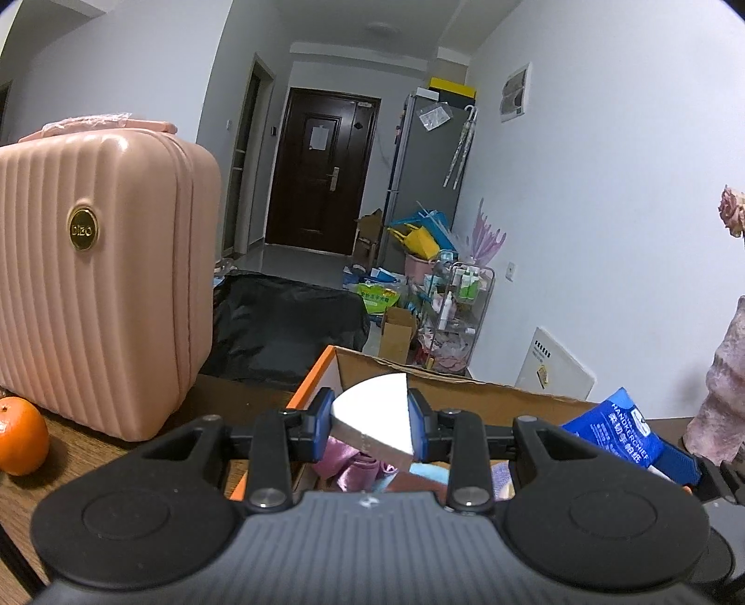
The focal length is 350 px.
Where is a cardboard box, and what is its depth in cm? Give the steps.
Location: (399, 324)
Edge pixels: (381, 331), (412, 338)
Size in the image = sqrt((412 - 381)^2 + (338 - 331)^2) = 32 px
True size ≈ 17.7 cm
Distance = focal length * true size / size in the image = 350 * 17.7 / 32 = 193.6 cm
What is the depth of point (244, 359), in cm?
96.8
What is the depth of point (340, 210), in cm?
440.1
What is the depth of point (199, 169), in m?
0.225
